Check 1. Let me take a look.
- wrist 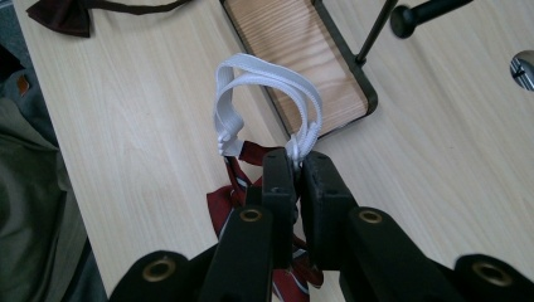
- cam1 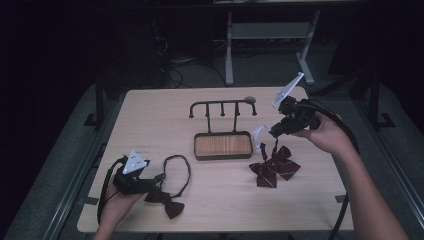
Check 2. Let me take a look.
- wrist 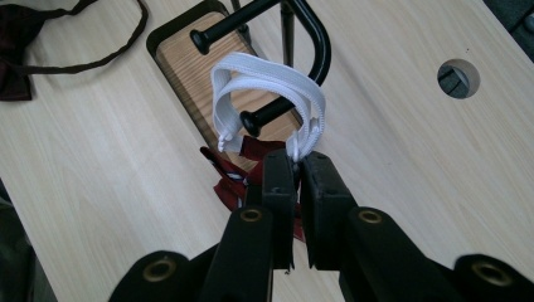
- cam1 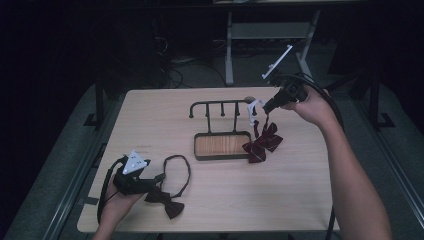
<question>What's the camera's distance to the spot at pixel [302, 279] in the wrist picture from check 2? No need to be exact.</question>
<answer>Around 30 cm</answer>
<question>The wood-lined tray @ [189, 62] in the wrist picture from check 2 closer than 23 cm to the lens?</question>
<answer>No</answer>
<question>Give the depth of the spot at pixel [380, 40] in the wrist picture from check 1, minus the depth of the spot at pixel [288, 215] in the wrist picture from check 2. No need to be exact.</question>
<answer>23 cm</answer>
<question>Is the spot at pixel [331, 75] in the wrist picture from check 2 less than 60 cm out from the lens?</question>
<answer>Yes</answer>
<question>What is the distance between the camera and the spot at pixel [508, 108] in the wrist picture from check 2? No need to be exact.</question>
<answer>Around 32 cm</answer>
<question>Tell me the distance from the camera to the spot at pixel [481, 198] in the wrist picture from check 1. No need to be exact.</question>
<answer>Around 29 cm</answer>
